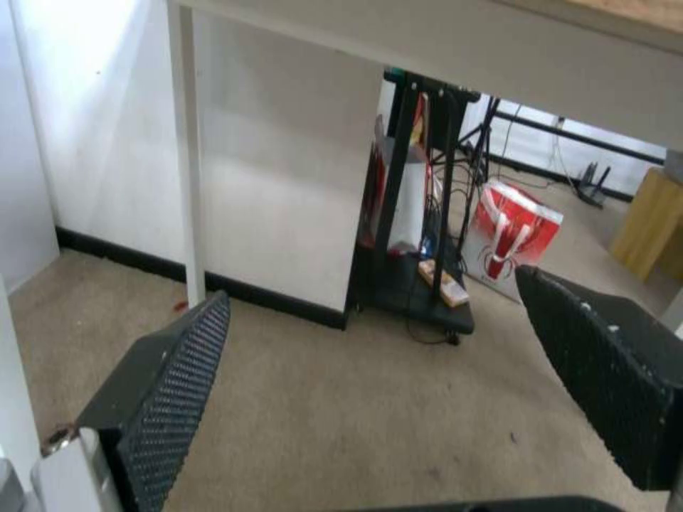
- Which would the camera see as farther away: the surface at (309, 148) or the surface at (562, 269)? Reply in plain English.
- It's the surface at (562, 269).
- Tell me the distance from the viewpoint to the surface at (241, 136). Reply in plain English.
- The camera is 855 mm from the surface at (241, 136).
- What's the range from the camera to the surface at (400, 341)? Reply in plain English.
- I'd say 1065 mm.
